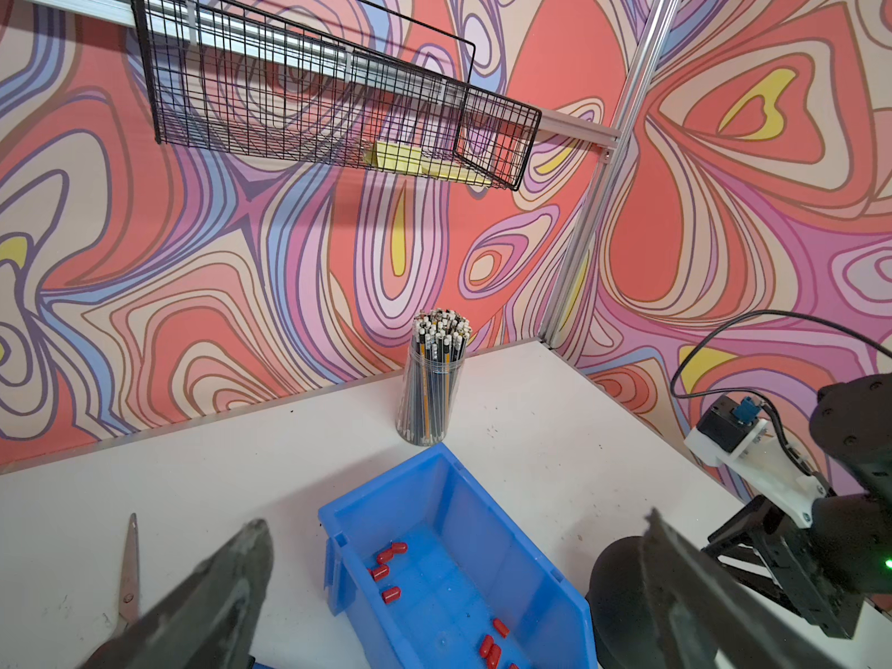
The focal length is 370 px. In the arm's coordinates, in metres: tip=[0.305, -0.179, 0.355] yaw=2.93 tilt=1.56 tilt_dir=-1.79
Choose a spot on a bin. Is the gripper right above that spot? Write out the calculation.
Bin: pixel (331, 522)
Where the gripper would land: below the picture
Offset right in the picture ≈ -0.060 m
Offset up in the picture ≈ 0.164 m
Picture right, in the arm's axes = (cos(yaw), sin(yaw)) = (cos(2.93), sin(2.93)) = (-0.978, 0.210)
Picture up, in the arm's axes = (-sin(yaw), cos(yaw)) = (-0.210, -0.978)
Move = offset right × picture right + offset up × picture up = -0.060 × (-0.978, 0.210) + 0.164 × (-0.210, -0.978) = (0.024, -0.173) m
New position = tip + move = (0.305, -0.179) + (0.024, -0.173) = (0.329, -0.352) m
Length of the move = √(0.024² + (-0.173)²) = 0.175 m
Lined up (within 0.02 m)? 0.175 ≥ 0.02, so no
